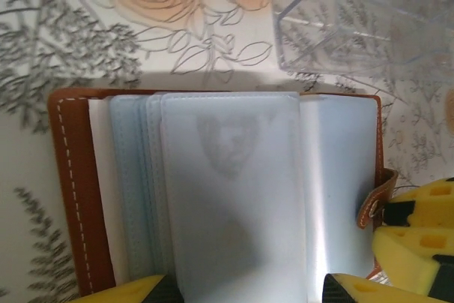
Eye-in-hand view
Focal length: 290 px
The gripper's remaining advance to be level with the brown card holder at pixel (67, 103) is 0.5 inches.
To line the gripper up with the brown card holder, it needs to move 2.0 inches to the left.
Going by the hand-eye camera, the hand must shift toward the brown card holder up.
